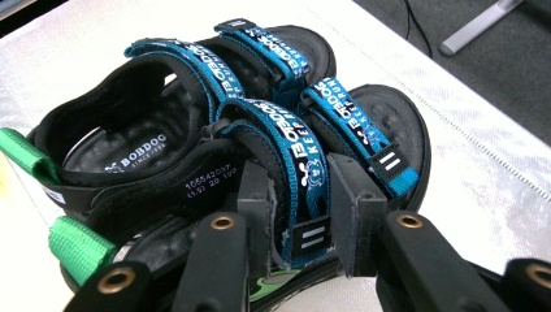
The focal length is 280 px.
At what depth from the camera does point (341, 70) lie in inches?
8.34

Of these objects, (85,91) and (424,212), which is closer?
(424,212)

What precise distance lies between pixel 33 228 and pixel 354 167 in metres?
0.198

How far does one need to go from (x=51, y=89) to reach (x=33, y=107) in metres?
0.018

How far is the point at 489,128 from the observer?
18.5 centimetres

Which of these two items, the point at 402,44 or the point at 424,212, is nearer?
the point at 424,212

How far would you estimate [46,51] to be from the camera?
225 mm

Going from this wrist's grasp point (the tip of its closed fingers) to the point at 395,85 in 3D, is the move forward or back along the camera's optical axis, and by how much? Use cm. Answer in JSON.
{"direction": "forward", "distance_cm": 9.1}

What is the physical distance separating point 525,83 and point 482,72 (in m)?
0.169

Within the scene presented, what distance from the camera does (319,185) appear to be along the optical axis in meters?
0.087

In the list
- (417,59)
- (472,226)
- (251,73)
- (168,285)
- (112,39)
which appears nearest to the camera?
(168,285)

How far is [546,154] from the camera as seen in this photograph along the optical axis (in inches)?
6.90

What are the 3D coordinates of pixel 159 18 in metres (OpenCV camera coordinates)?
(-0.098, -0.116, 0.238)

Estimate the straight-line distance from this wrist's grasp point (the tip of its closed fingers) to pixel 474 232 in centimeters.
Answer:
12.9

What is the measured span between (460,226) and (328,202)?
0.417 feet

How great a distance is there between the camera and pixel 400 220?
6.8cm

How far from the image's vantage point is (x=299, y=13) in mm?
236

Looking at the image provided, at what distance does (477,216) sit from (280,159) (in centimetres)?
15.2

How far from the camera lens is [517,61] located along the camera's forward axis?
1.180 metres

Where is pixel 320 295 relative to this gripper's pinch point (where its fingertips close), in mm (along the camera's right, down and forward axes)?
(17, 73, 48)

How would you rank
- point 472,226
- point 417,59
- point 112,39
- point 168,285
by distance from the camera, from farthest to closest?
point 112,39, point 417,59, point 472,226, point 168,285

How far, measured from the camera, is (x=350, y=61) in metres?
0.213

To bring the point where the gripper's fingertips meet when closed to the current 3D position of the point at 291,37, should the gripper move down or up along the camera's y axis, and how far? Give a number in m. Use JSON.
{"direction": "up", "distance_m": 0.084}

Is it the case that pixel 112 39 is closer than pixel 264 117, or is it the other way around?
pixel 264 117

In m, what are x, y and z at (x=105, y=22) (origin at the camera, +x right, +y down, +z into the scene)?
(-0.142, -0.112, 0.235)

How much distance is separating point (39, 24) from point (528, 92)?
1522 mm

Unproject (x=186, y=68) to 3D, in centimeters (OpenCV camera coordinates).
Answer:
(-3.7, -3.6, 11.7)
